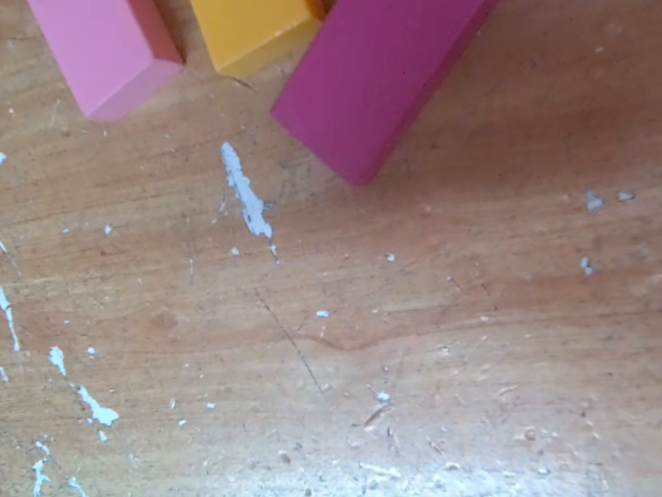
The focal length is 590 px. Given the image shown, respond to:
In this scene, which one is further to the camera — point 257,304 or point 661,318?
point 257,304

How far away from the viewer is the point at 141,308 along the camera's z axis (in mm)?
189

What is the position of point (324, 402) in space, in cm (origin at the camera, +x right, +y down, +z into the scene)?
(-0.2, 4.2, 17.1)

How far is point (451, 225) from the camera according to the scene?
6.06 inches

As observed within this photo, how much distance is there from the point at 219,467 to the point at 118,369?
0.046 m

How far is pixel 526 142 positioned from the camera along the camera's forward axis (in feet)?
0.479

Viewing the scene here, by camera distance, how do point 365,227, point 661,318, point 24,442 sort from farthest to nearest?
point 24,442, point 365,227, point 661,318

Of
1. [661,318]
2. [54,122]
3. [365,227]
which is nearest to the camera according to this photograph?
[661,318]

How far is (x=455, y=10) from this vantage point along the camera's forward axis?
0.133 meters

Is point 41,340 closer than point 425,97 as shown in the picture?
No

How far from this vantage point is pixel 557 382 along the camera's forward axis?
0.149 metres

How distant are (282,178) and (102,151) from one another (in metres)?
0.062

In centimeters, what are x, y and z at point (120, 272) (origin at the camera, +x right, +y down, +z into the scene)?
(-6.8, 0.8, 19.0)

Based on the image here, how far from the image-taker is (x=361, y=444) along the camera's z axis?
169 millimetres

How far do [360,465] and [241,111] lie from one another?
10.1cm

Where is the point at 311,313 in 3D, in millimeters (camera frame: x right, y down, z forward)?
(-6, 18, 170)

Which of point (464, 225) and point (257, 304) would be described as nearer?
point (464, 225)

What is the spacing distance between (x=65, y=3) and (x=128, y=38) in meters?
0.023

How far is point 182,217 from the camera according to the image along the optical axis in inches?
7.10

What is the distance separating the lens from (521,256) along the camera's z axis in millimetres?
149

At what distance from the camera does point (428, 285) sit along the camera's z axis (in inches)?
6.21

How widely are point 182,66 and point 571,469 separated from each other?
0.148m

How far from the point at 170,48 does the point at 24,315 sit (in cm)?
10.4
